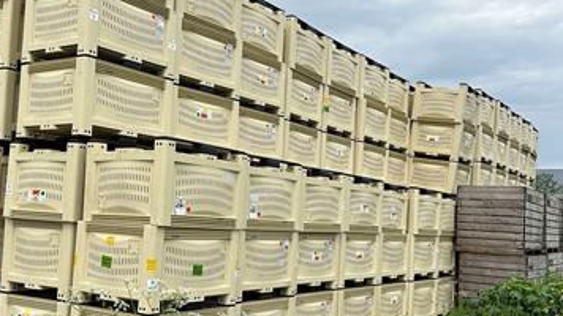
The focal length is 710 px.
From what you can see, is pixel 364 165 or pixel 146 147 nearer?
pixel 146 147

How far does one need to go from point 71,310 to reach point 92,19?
7.83 ft

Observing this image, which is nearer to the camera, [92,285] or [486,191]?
[92,285]

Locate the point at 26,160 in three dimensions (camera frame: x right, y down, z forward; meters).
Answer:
(-2.25, 0.02, 6.22)

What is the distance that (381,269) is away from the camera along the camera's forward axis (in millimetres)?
9464

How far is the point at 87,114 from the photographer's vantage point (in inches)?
227

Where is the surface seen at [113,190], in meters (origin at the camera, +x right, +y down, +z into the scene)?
(-1.36, 0.26, 5.69)

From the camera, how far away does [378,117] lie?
416 inches

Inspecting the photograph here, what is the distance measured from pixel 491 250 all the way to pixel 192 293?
6556 mm

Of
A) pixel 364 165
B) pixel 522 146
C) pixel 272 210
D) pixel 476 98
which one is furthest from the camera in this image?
pixel 522 146

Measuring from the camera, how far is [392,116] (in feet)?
36.6

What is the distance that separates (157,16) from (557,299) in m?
4.48

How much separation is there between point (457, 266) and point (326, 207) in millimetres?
4331

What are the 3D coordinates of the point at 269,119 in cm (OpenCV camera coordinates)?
(-13, -43, 786)

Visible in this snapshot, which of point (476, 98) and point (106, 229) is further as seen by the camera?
point (476, 98)

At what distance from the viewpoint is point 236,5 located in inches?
284

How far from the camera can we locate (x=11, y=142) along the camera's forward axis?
6.44m

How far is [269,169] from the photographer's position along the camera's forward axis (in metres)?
6.95

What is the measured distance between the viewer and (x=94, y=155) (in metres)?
5.80

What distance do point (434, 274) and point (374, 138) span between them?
7.77 feet

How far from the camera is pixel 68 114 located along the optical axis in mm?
5920

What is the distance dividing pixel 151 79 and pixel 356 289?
4.06m

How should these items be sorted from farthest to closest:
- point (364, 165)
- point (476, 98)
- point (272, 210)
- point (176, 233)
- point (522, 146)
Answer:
point (522, 146)
point (476, 98)
point (364, 165)
point (272, 210)
point (176, 233)
